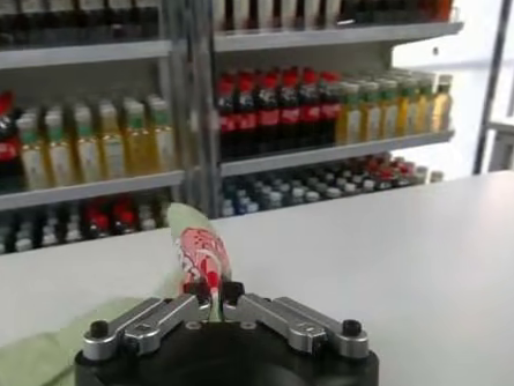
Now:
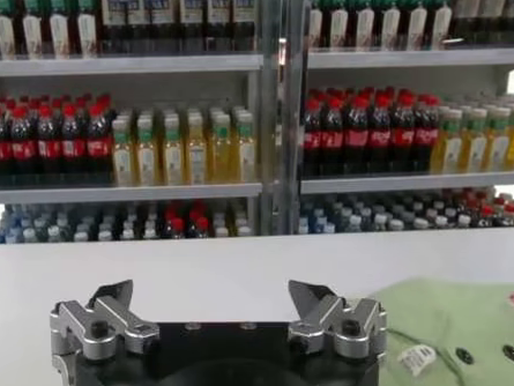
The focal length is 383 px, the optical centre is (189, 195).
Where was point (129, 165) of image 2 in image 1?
[42, 166]
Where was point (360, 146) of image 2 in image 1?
[273, 125]
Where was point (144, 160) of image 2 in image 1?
[58, 158]
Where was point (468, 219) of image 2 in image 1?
[372, 183]
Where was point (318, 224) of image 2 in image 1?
[241, 205]
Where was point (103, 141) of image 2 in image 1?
[8, 143]
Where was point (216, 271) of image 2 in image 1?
[144, 267]
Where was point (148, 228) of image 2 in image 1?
[70, 230]
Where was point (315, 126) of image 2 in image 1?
[229, 109]
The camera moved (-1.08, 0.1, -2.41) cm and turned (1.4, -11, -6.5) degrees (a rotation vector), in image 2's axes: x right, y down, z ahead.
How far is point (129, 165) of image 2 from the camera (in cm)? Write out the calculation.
Match in image 1: (42, 166)
Lens distortion: small
With the camera's turn undone = (42, 166) rotated by (-1.4, 11, 6.5) degrees = (125, 165)
Parallax in x = 125 − 129 = -4 px, too small to triangulate
Depth ≈ 111.0 cm
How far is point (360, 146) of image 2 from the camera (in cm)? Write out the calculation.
Match in image 1: (273, 125)
Lens distortion: small
With the camera's turn undone = (273, 125) rotated by (-1.4, 11, 6.5) degrees = (361, 145)
Parallax in x = 361 − 360 = 1 px, too small to triangulate
Depth ≈ 112.5 cm
